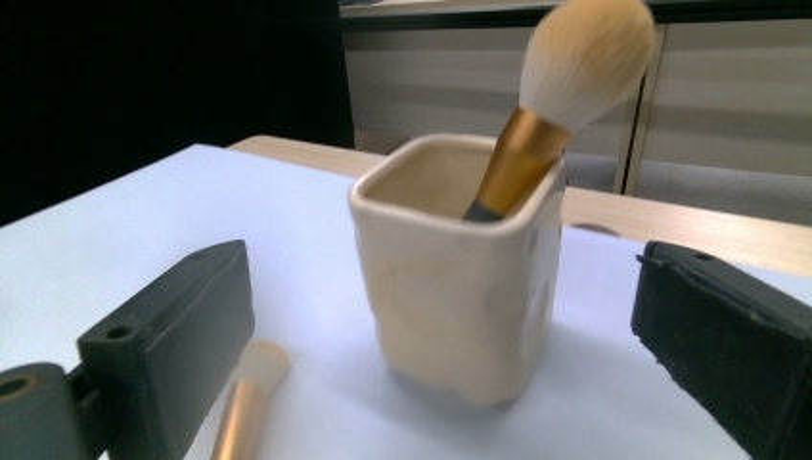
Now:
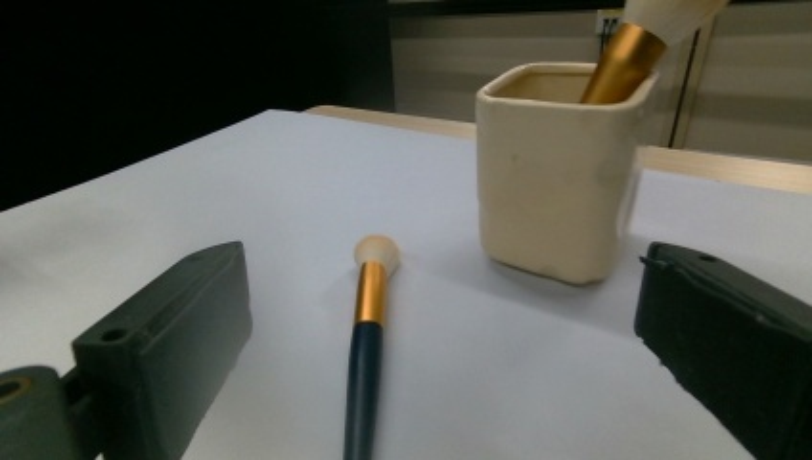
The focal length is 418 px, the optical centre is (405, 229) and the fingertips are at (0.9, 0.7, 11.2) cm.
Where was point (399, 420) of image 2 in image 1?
out of view
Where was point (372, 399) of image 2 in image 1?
out of view
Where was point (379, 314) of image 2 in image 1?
[242, 454]
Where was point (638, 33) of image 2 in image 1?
[533, 120]
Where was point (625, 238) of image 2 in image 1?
[543, 337]
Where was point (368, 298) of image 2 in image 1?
[232, 433]
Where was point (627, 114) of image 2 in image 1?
[512, 237]
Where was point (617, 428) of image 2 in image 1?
out of view
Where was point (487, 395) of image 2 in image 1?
out of view
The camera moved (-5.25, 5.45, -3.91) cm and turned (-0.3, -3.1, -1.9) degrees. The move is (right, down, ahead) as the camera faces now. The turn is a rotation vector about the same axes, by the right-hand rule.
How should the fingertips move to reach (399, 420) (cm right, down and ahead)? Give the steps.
In image 1: out of view, so can't triangulate
Depth by eye ≈ 18.7 cm
Right of the camera = (x − centre x) × depth ÷ focal length = (399 − 405) × 18.7 ÷ 418 = -0.3 cm
Down from the camera = (y − centre y) × depth ÷ focal length = (420 − 229) × 18.7 ÷ 418 = 8.5 cm
From the fingertips = (right, down, depth) − fingertips = (-0.3, 8.5, 18.7) − (0.9, 0.7, 11.2) = (-1.2, 7.8, 7.5) cm
If I closed now, would that point be between the fingertips? no
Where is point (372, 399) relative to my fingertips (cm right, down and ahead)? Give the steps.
In image 1: out of view, so can't triangulate
Depth by eye ≈ 18.6 cm
Right of the camera = (x − centre x) × depth ÷ focal length = (372 − 405) × 18.6 ÷ 418 = -1.5 cm
Down from the camera = (y − centre y) × depth ÷ focal length = (399 − 229) × 18.6 ÷ 418 = 7.6 cm
From the fingertips = (right, down, depth) − fingertips = (-1.5, 7.6, 18.6) − (0.9, 0.7, 11.2) = (-2.4, 6.9, 7.4) cm
If I closed now, would that point be between the fingertips? no
